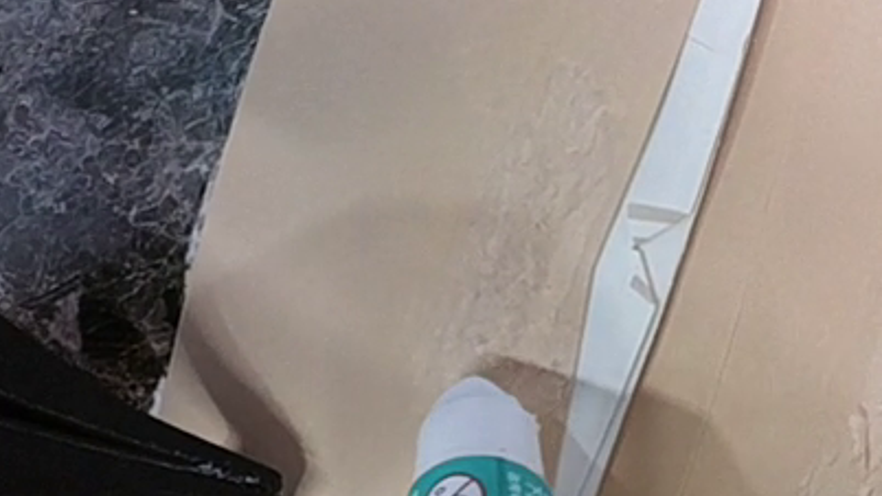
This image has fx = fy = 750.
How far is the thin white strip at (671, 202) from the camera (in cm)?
13.5
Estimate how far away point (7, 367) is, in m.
0.107
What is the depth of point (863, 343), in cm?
12.5
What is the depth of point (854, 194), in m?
0.127
